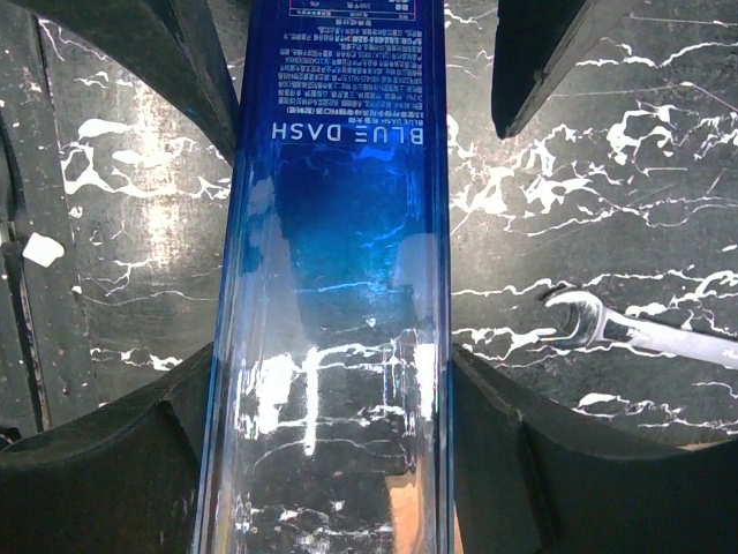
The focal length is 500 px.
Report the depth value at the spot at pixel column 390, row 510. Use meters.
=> It's about 0.112 m away.
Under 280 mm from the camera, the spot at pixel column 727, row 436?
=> no
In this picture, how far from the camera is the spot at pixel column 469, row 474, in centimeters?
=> The spot at pixel column 469, row 474 sits about 11.1 cm away.
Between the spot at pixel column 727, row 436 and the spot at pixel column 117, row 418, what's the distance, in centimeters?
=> About 46.6 cm apart.
